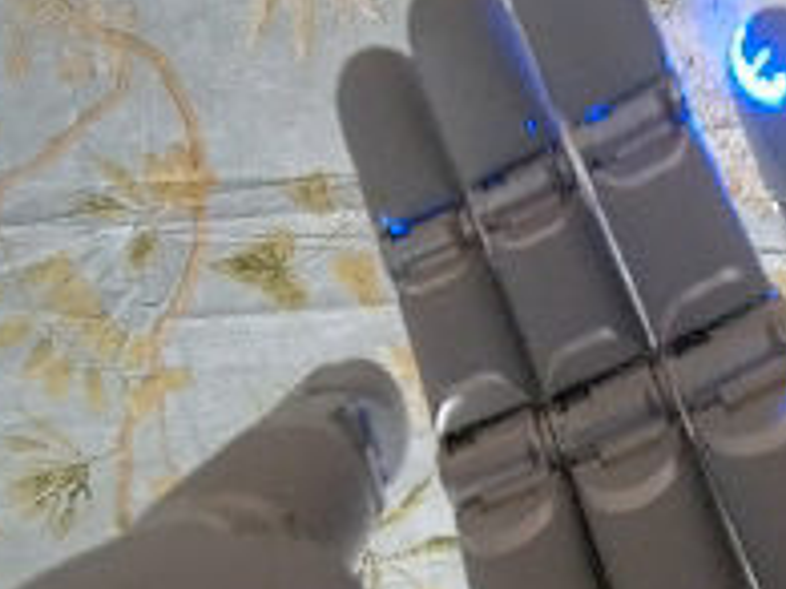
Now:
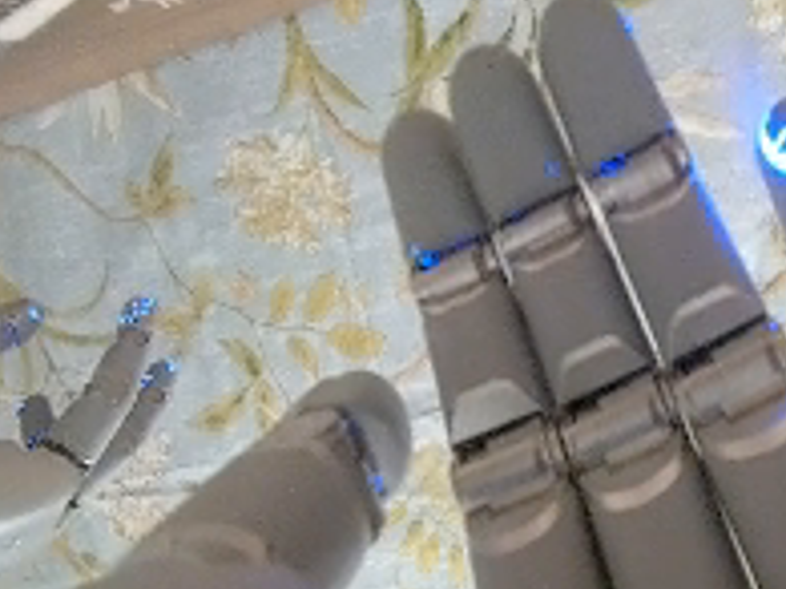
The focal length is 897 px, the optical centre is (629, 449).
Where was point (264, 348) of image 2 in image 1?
out of view
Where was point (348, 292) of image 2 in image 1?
out of view
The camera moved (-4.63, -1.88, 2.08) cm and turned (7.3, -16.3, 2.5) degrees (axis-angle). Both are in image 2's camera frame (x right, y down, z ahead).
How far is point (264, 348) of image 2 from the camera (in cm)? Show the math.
Same point in image 1: out of view, so can't triangulate
Depth ≈ 62.1 cm
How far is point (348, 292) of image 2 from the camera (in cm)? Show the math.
Same point in image 1: out of view, so can't triangulate
Depth ≈ 60.1 cm
